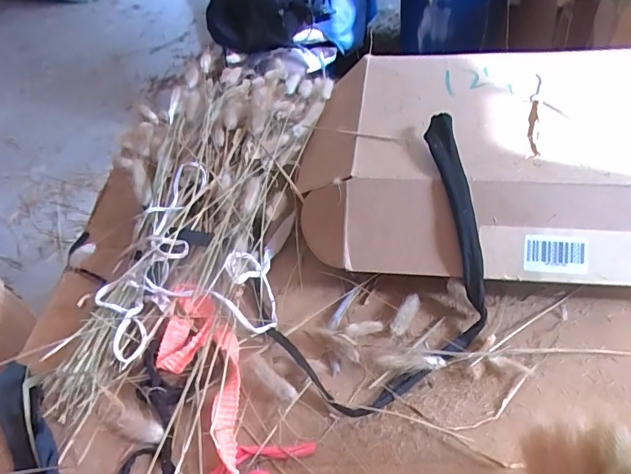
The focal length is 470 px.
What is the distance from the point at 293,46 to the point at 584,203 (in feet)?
2.96

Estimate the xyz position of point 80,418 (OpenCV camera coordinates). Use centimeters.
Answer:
(-18.0, 13.9, 36.2)

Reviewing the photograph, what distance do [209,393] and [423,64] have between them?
0.41 meters

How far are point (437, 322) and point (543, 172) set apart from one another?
0.16 meters

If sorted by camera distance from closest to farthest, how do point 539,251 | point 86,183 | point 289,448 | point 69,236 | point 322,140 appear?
1. point 289,448
2. point 539,251
3. point 322,140
4. point 69,236
5. point 86,183

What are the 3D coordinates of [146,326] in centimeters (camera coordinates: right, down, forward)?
(-14.3, 7.6, 39.9)

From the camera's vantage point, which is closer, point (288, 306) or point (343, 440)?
point (343, 440)

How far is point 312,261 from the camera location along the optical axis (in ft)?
1.50

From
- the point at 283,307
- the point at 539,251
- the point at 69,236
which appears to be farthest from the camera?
the point at 69,236

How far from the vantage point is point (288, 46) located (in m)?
1.12

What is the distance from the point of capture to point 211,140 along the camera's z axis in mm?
501

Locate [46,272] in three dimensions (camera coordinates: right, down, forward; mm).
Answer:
(-780, 103, 1367)

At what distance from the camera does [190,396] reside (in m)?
0.37

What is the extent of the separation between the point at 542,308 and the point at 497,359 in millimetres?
79

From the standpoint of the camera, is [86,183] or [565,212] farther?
[86,183]

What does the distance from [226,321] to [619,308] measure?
336 millimetres

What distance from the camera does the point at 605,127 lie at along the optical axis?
0.47 metres

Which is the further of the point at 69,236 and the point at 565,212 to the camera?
the point at 69,236

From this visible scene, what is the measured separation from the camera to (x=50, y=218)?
1453 millimetres

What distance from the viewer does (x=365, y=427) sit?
34.9 centimetres

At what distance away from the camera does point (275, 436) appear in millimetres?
345

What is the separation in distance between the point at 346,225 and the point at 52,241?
1.25 meters

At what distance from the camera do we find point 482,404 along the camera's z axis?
35.3 cm
